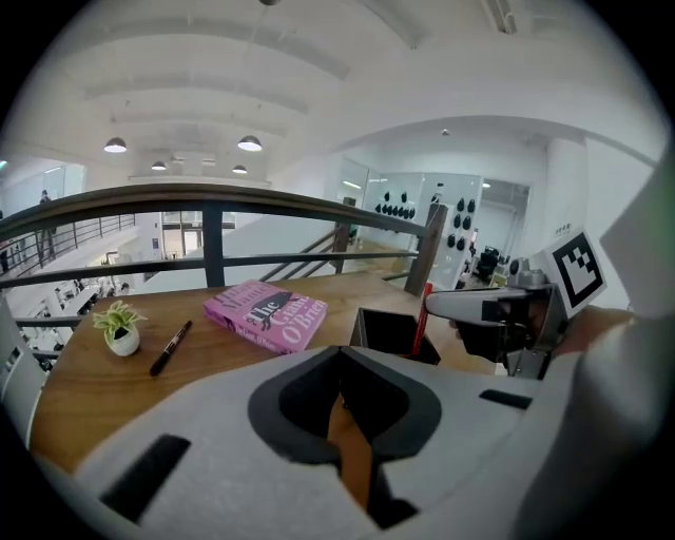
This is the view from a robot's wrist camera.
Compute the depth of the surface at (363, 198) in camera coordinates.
About 398.9 cm.
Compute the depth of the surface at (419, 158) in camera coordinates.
About 295.5 cm.
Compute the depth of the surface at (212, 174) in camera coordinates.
About 407.4 cm.
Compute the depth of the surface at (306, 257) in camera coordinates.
About 65.7 cm.
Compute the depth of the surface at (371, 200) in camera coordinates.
About 407.1 cm.
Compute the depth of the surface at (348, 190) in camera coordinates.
About 368.8 cm.
